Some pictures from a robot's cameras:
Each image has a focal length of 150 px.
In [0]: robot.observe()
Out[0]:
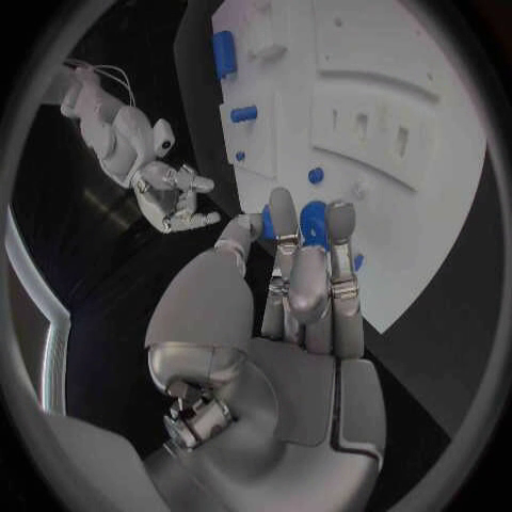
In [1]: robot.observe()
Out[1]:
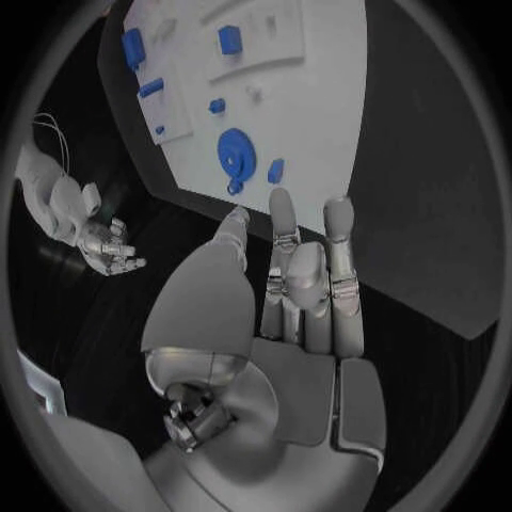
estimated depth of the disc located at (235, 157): 16.5 cm
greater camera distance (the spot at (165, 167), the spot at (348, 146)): the spot at (165, 167)
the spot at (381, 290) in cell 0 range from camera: 14.4 cm
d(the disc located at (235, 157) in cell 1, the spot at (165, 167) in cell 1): 27.6 cm
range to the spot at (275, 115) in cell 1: 12.8 cm
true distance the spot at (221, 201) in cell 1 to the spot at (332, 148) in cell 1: 22.1 cm
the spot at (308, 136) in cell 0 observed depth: 13.5 cm
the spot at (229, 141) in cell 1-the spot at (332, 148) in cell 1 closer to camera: the spot at (332, 148) in cell 1
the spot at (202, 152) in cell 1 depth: 21.3 cm
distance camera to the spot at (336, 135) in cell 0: 10.7 cm
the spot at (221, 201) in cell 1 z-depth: 28.4 cm
